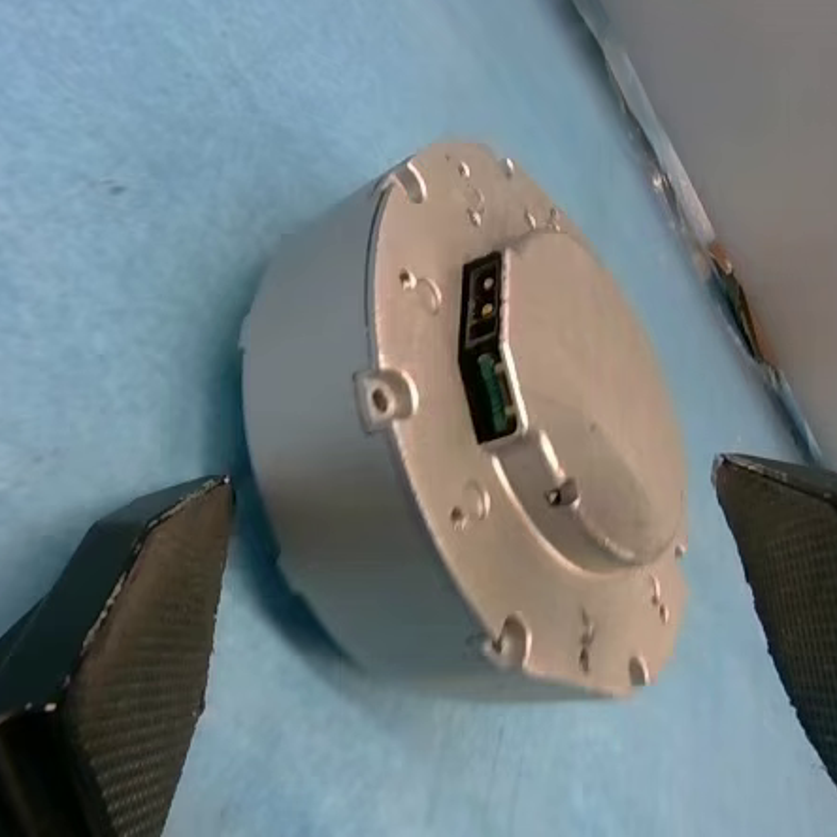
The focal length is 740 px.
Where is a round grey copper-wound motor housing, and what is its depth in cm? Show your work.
Location: (466, 442)
Edges: (388, 172), (535, 696)
Span in the image = √((535 - 388)² + (696 - 172)²) = 544 px
Actual span ≈ 8.1 cm
Distance = focal length · actual span / span in the image = 740 · 8.1 / 544 = 11.0 cm
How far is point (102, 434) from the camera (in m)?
0.10
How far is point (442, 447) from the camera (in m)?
0.10
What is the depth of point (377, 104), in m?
0.21
